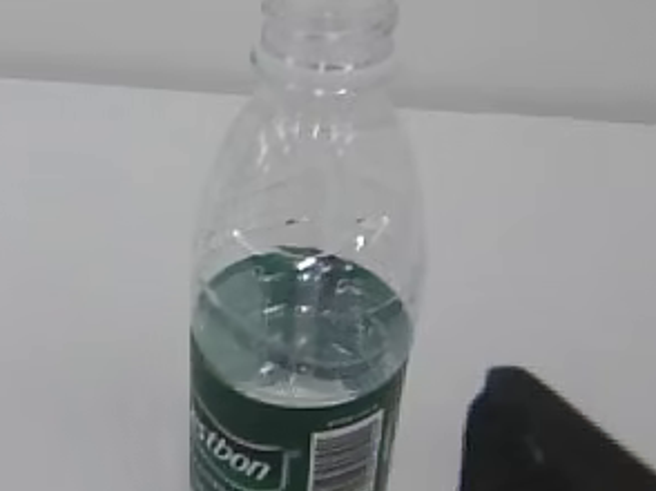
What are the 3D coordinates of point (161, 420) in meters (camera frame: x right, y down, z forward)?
(-0.056, 0.059, 0.371)

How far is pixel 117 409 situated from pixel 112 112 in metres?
0.208

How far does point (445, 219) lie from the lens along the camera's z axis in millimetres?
480

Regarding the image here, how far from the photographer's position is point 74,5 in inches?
21.93

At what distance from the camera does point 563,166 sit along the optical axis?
521 millimetres

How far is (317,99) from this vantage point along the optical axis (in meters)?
0.239

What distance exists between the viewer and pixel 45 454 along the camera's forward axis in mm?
355

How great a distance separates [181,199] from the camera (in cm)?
48.0

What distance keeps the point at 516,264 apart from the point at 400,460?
4.82 inches

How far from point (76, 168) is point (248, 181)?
0.856 feet

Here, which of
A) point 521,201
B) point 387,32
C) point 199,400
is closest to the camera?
point 387,32

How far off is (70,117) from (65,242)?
4.24 inches

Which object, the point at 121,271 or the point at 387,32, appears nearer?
the point at 387,32

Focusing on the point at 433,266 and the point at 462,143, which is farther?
the point at 462,143

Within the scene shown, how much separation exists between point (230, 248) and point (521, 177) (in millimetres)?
277

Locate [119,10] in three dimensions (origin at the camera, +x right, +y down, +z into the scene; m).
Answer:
(-0.108, -0.123, 0.557)

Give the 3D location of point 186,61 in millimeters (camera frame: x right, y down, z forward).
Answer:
(-75, -98, 574)

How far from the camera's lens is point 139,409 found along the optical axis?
37.4cm

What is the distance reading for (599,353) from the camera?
416mm

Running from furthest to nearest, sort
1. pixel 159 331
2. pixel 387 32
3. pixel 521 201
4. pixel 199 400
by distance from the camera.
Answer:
pixel 521 201 > pixel 159 331 > pixel 199 400 > pixel 387 32

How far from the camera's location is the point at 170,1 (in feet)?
1.817

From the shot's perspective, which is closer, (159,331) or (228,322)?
(228,322)

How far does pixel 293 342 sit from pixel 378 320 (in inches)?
0.85
